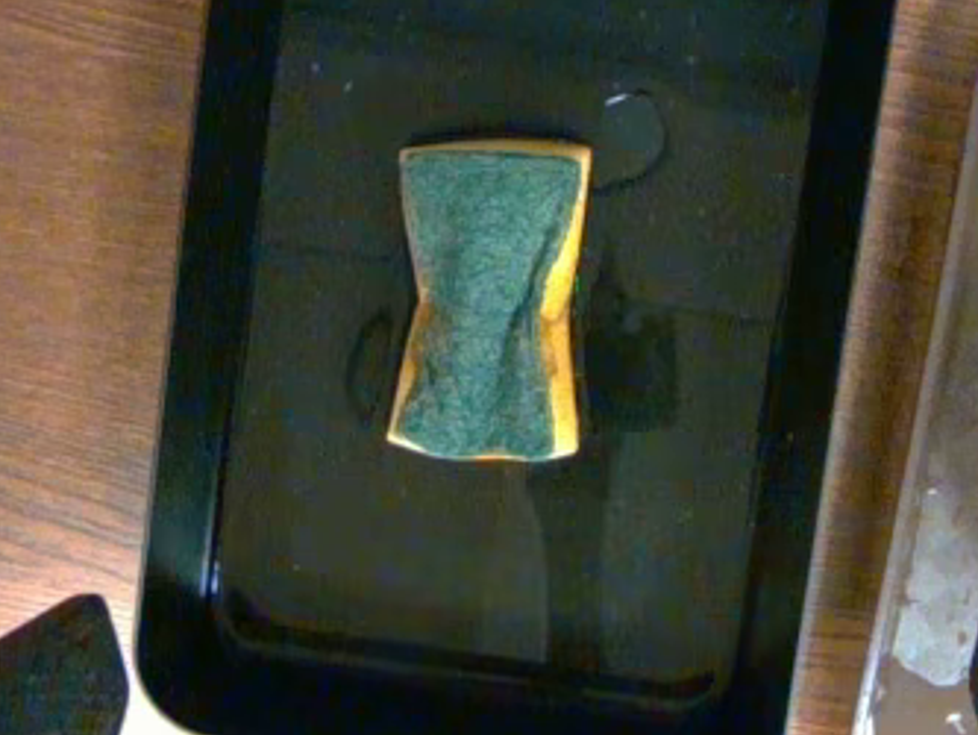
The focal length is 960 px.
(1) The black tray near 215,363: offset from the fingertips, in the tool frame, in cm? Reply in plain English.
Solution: The fingertips will meet the black tray near 215,363 after a gripper-frame move of 10.4 centimetres to the left, 7.3 centimetres down and 18.5 centimetres forward.
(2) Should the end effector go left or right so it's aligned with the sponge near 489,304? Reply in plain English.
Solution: To grasp the sponge near 489,304, the jaws have to slide left.
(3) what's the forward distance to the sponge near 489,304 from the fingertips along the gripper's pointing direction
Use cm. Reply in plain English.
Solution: The forward distance from the fingertips along the gripper's pointing direction to the sponge near 489,304 is 17.5 centimetres.
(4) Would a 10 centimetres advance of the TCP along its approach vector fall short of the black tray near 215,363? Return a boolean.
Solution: True
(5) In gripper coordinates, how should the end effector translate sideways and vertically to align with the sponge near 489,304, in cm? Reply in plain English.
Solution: The in-plane displacement from the gripper axis to the sponge near 489,304 amounts to 1.8 centimetres to the left and 4.8 centimetres down.
